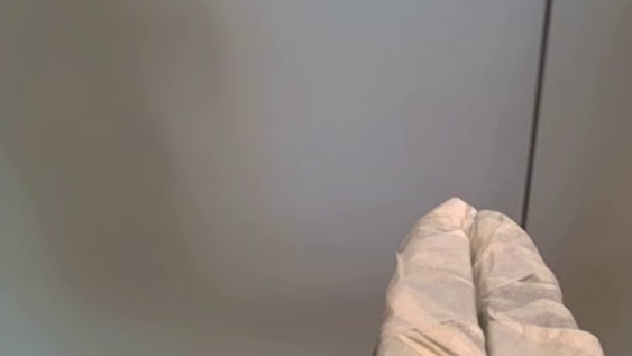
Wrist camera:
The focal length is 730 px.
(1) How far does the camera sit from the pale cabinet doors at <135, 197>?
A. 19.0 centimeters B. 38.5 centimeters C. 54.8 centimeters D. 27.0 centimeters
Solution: C.
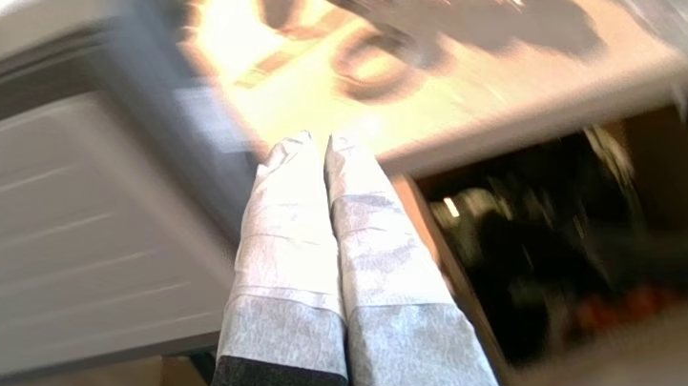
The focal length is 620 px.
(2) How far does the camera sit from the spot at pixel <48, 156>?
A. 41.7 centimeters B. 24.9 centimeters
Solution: A.
